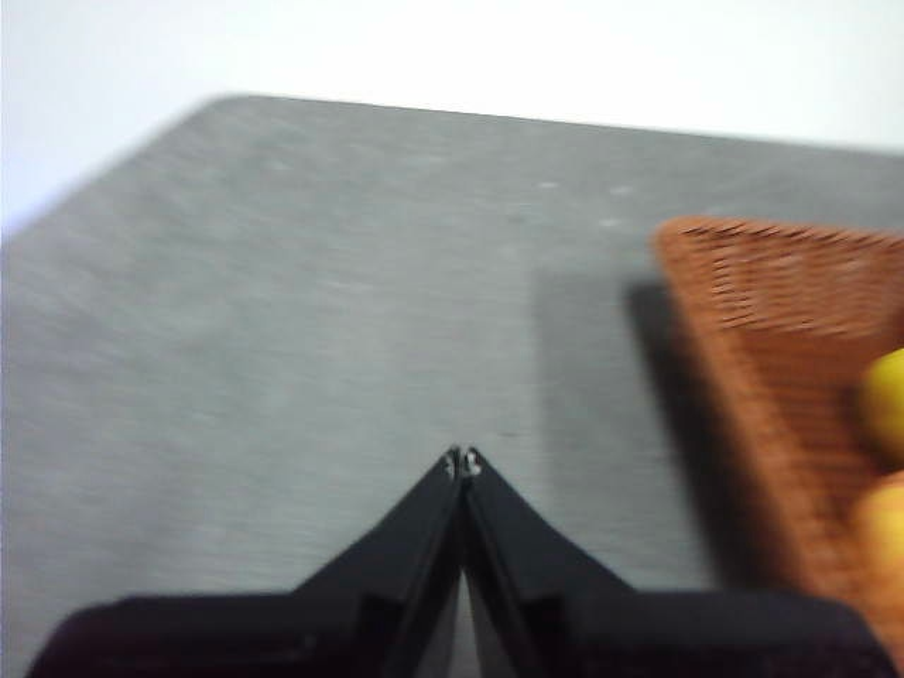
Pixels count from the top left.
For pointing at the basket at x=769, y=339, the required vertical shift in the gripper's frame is down.
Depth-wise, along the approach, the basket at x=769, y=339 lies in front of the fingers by 23.7 cm.
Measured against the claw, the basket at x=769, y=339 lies right.
